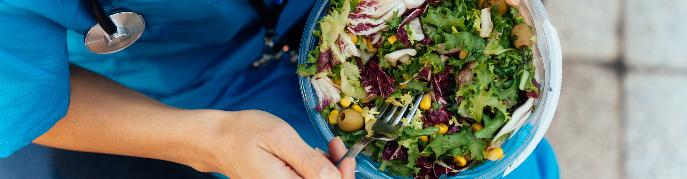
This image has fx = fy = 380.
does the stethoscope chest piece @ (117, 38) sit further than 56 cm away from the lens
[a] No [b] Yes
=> a
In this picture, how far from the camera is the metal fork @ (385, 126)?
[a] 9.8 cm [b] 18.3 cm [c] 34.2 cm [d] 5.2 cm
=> c
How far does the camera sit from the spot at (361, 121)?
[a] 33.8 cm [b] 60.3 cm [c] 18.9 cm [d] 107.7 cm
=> a
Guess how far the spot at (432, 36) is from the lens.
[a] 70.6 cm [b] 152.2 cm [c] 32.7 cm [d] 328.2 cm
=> c
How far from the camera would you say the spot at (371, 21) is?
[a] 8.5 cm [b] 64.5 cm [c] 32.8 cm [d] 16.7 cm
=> c
